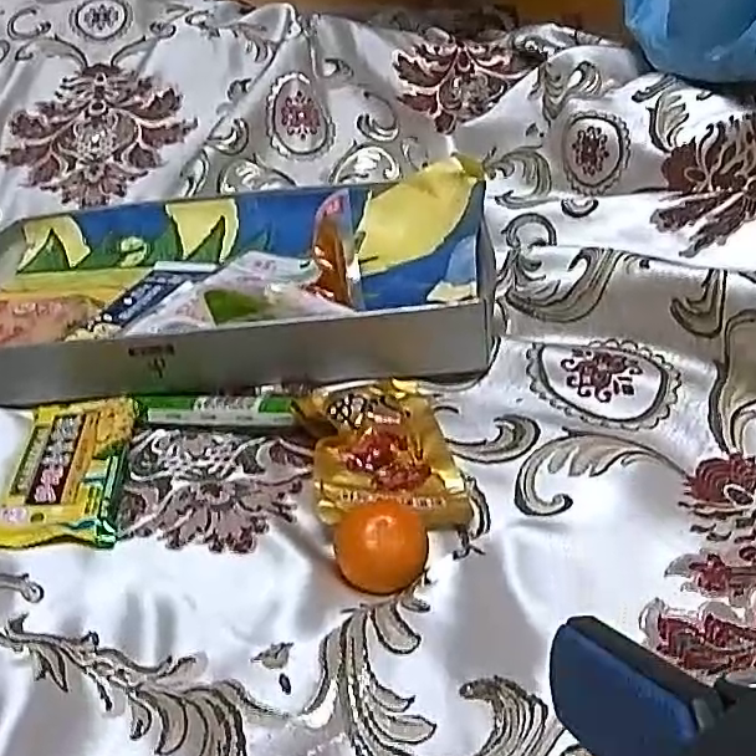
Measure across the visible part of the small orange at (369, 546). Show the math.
Actual size ≈ 3.4 cm
Edges: (333, 546), (428, 546)
Size in pixels = 428 − 333 = 95 px
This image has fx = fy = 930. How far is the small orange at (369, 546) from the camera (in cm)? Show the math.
Depth = focal length × actual size / size in pixels = 930 × 3.4 / 95 = 33.3 cm
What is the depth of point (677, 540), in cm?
30.0
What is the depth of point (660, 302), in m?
0.413
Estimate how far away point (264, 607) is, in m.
0.325
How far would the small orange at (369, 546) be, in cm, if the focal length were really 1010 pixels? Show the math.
Depth = focal length × actual size / size in pixels = 1010 × 3.4 / 95 = 36.1 cm
